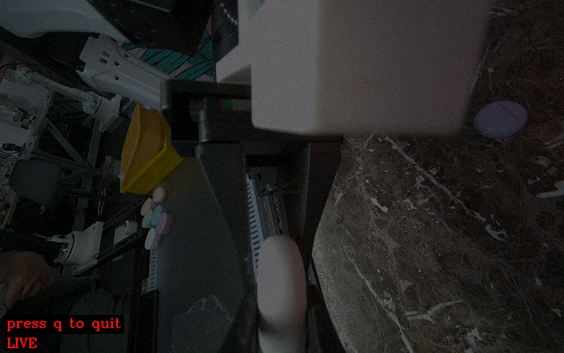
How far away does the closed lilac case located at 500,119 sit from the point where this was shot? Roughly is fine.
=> about 27 centimetres
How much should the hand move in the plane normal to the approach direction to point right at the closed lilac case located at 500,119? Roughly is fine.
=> right 30 centimetres / up 4 centimetres
